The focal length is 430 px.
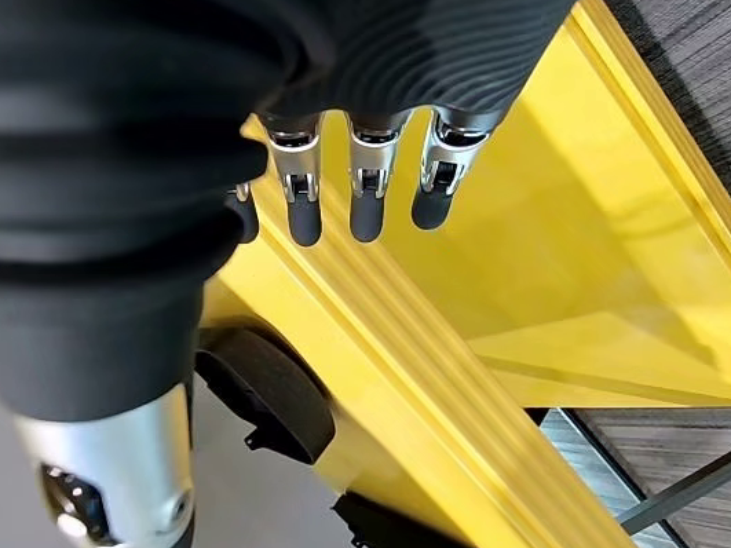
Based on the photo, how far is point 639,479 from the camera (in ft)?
3.453

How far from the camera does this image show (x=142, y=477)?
70 millimetres

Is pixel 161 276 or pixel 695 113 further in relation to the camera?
pixel 695 113

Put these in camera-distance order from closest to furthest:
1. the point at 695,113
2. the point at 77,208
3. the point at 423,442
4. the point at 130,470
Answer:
the point at 77,208
the point at 130,470
the point at 423,442
the point at 695,113

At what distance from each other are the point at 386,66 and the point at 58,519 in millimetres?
99

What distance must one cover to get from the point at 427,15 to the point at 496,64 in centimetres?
2.0

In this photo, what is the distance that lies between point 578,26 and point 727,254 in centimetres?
26.2

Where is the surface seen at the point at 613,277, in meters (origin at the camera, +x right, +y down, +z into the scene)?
(0.312, 0.005, 0.565)

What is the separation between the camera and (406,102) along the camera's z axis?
0.301ft

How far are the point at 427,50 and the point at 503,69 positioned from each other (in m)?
0.017

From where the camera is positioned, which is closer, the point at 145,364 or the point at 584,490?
the point at 145,364

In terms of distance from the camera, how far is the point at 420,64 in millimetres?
82

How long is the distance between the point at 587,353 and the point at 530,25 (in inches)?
27.69

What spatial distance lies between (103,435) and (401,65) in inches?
3.13

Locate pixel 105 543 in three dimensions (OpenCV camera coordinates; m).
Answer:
(-0.046, 0.048, 0.073)

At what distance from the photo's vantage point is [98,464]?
0.065 metres

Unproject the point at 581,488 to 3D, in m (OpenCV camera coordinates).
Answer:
(0.137, 0.137, 0.277)

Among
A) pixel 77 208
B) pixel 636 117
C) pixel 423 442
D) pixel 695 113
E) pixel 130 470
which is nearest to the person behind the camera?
pixel 77 208

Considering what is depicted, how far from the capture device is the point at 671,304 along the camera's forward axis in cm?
53.6

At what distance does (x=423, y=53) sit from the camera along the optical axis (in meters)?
0.079

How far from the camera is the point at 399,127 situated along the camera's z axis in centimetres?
12.3

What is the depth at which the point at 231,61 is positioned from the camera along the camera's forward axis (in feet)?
0.168

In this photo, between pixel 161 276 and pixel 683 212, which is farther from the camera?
pixel 683 212
